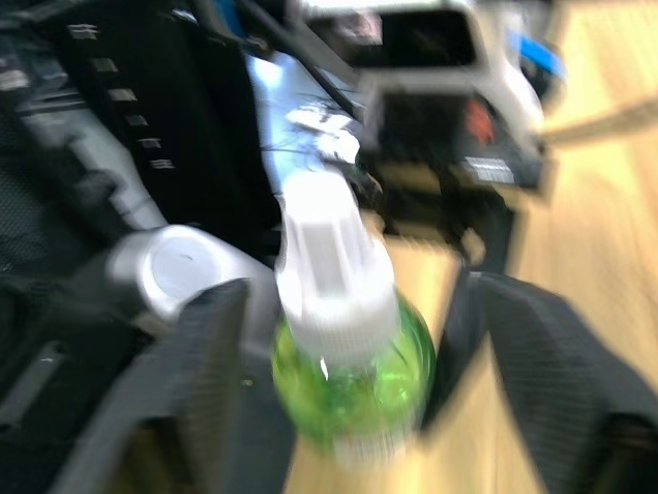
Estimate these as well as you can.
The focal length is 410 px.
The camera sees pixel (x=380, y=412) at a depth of 4.1 inches.
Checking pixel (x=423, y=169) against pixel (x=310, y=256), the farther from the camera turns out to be pixel (x=423, y=169).
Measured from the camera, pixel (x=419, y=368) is 4.2 inches away.
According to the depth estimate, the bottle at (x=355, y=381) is 4.1 inches from the camera.
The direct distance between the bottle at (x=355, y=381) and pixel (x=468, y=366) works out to 1.1 inches.
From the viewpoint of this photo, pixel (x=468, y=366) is 4.0 inches away.
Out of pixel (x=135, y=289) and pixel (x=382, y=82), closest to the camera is pixel (x=382, y=82).
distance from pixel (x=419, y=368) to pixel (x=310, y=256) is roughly 1.8 inches
